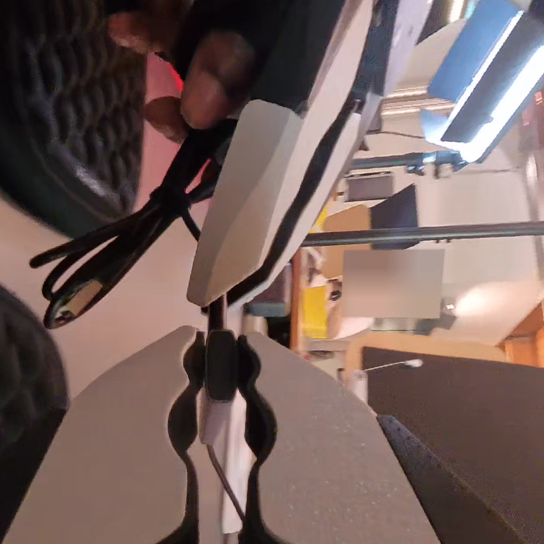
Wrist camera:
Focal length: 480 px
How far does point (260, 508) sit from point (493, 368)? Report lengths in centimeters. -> roughly 68.3 cm
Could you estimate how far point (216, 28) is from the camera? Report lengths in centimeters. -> roughly 14.3 cm
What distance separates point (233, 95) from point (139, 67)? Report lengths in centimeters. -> roughly 15.6 cm
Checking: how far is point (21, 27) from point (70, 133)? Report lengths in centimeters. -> roughly 3.7 cm
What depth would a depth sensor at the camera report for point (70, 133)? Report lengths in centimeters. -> roughly 19.8 cm
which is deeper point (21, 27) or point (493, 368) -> point (493, 368)
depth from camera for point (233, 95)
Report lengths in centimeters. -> roughly 14.5 cm
